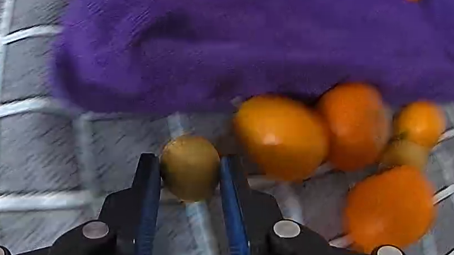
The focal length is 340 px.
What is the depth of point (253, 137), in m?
0.135
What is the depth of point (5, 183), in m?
0.112
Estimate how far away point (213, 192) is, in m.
0.124
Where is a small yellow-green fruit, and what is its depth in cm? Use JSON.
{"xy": [190, 169], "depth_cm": 11.7}
